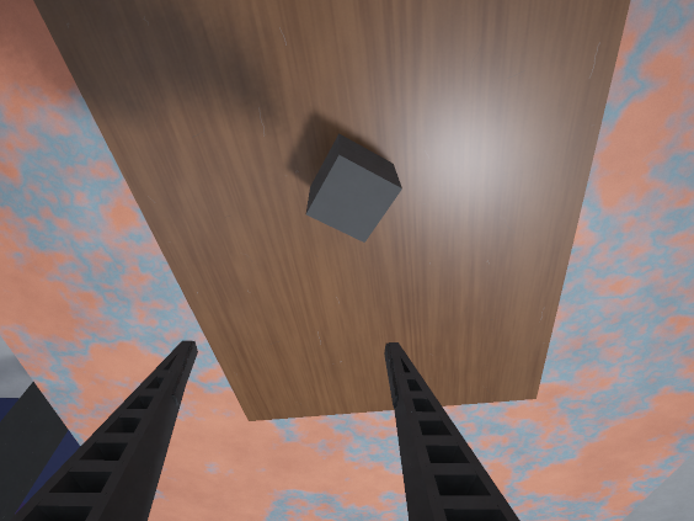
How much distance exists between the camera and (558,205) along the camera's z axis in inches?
9.26

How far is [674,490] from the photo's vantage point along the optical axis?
6.323 feet

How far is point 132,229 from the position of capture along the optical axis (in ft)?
0.777

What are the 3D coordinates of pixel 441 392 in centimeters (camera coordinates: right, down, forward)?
(8.4, 11.9, 33.9)

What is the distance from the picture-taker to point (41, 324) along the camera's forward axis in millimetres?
284

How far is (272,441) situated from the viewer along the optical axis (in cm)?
38.4

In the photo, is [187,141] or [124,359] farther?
[124,359]

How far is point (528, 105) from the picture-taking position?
0.202m

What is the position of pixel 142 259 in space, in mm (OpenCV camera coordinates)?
(-145, -1, 250)

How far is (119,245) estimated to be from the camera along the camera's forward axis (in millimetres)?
244

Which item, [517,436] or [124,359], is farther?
[517,436]

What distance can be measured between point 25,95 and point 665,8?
322 mm

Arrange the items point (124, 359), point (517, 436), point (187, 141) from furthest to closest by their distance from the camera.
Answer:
point (517, 436) → point (124, 359) → point (187, 141)

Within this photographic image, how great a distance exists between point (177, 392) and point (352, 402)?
0.265 meters

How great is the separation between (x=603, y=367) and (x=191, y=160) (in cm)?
35.8

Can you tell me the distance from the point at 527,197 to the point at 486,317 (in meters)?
0.098

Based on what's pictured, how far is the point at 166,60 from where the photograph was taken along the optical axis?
0.599 ft
